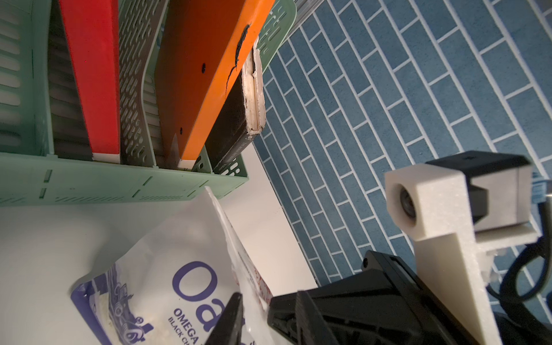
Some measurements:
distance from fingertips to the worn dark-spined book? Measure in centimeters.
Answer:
16.0
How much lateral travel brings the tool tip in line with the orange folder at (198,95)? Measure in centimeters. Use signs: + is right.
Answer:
-6.8
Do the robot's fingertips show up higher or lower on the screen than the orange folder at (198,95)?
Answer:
lower
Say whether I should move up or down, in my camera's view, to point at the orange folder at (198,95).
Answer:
up
